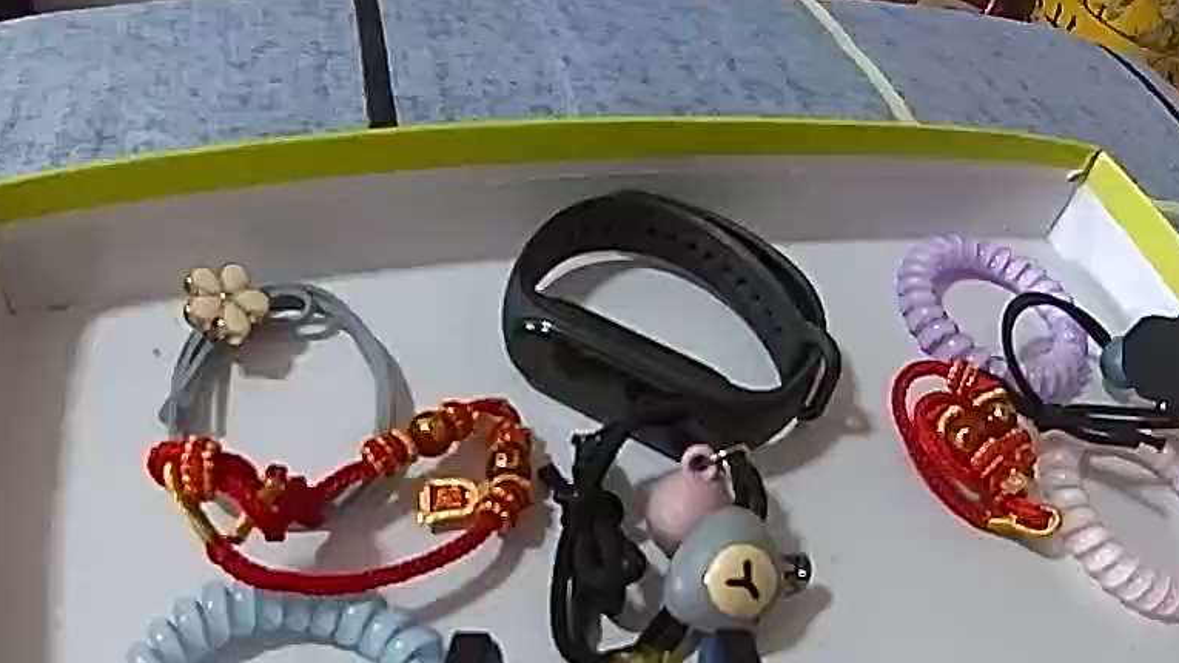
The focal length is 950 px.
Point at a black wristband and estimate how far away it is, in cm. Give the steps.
Location: (587, 361)
Endpoints: (522, 251), (827, 401)
Apparent size = √((827 - 522)² + (401 - 251)²) = 340 px
Physical size ≈ 6.6 cm
Distance = focal length · physical size / apparent size = 950 · 6.6 / 340 = 18.4 cm
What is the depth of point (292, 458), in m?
0.164
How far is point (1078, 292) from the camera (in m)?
0.236
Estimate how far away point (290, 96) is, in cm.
23.2
